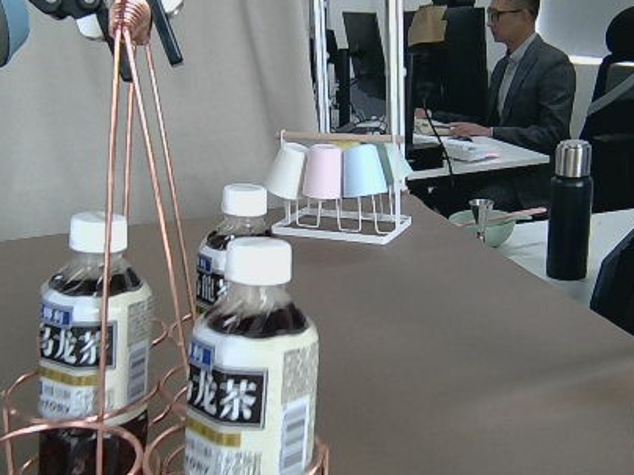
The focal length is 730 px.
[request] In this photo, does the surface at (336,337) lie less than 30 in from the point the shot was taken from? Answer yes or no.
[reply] no
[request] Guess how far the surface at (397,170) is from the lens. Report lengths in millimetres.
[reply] 1298 mm
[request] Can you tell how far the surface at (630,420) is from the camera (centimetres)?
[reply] 68.4 cm
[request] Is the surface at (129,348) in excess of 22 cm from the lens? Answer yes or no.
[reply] yes
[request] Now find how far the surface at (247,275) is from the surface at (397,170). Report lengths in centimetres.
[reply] 101.1 cm
